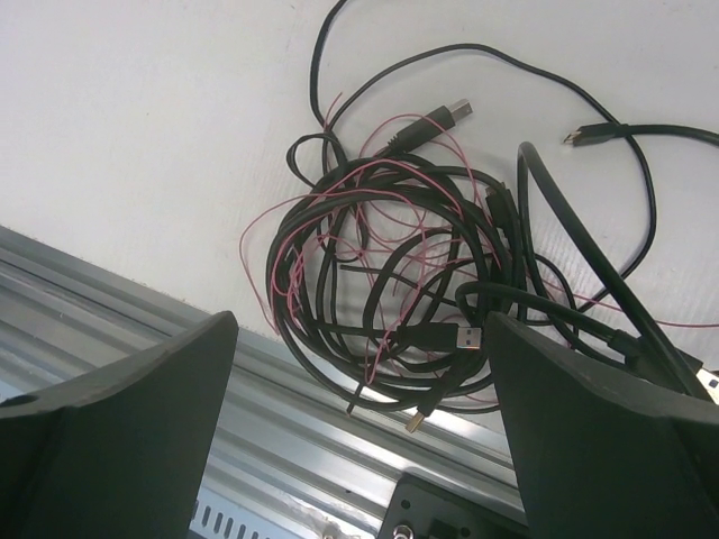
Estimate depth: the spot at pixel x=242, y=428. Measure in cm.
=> 32.2
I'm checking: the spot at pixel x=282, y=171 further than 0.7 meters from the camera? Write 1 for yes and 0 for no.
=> 0
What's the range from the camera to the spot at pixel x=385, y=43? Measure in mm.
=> 282
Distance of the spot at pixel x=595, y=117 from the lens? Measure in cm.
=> 25.3
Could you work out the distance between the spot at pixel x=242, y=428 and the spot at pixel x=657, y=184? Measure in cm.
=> 31.4
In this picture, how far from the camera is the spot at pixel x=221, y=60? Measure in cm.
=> 31.3
